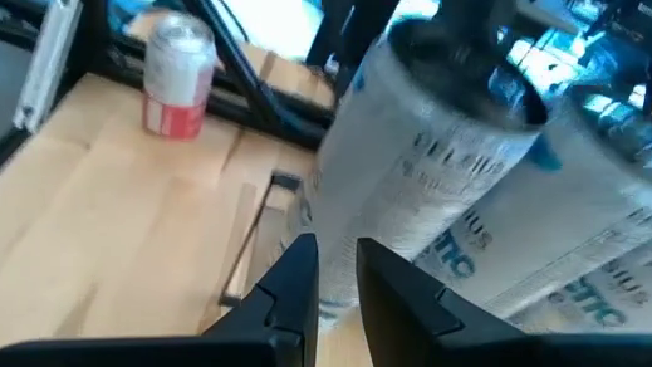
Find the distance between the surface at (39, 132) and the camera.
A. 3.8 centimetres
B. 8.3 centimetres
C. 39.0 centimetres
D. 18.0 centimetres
C.

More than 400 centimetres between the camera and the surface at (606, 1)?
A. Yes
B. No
B.

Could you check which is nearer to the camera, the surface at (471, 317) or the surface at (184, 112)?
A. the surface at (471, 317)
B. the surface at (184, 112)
A.

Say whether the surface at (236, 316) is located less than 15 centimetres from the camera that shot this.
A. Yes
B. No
A.

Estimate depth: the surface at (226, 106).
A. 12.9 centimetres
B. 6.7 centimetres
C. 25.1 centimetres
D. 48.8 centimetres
D.

